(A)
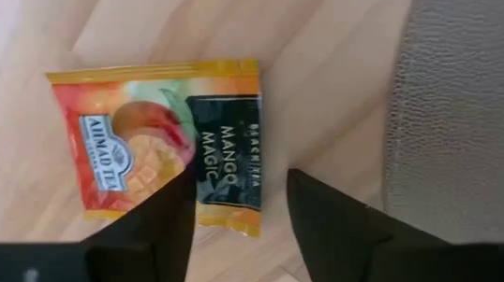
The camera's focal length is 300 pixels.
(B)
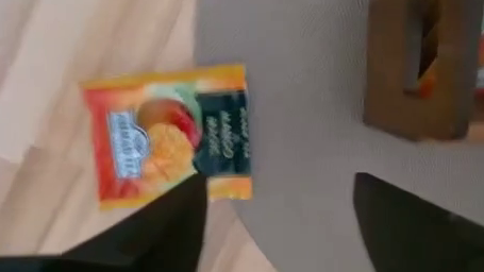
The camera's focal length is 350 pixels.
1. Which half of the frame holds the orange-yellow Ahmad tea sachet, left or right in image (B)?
left
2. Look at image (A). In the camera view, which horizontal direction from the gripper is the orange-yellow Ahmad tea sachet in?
left
